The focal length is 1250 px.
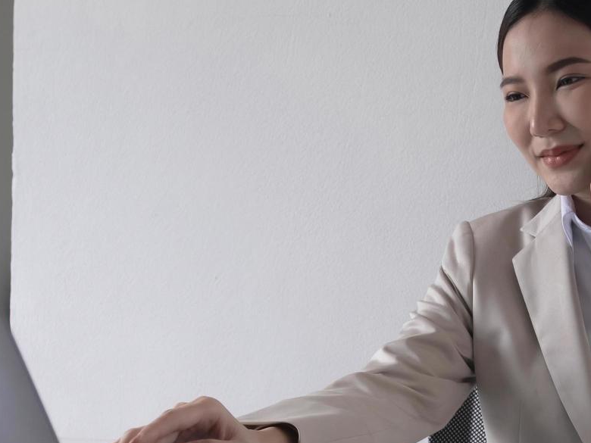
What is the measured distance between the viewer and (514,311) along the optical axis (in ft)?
5.56

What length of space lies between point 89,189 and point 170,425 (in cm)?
139

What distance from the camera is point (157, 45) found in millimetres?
2337

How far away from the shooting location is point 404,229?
7.04 ft

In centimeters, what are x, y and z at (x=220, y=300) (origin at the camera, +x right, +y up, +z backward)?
(-14, -14, -228)

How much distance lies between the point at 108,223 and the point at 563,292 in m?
1.02

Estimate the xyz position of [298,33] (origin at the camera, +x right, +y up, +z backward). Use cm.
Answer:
(1, 33, -223)

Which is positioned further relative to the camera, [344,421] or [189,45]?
[189,45]

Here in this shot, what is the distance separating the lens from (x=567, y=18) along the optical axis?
1.69 metres

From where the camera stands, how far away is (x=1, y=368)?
2.36ft

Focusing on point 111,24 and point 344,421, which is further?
point 111,24

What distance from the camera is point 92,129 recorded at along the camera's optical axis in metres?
2.39

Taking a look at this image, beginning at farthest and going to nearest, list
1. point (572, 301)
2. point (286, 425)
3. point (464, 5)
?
1. point (464, 5)
2. point (572, 301)
3. point (286, 425)

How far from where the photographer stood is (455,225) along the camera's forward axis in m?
2.04

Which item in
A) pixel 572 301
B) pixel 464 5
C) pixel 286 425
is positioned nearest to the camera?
pixel 286 425

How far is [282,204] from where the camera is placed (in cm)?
224

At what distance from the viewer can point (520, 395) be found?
1668 mm

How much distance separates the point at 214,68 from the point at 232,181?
0.21 m

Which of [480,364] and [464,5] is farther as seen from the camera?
[464,5]

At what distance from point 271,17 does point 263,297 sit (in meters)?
0.50

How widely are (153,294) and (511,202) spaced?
0.69 meters

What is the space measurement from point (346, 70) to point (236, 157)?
0.26m

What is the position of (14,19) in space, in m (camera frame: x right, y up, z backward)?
(-0.56, 0.41, -2.48)
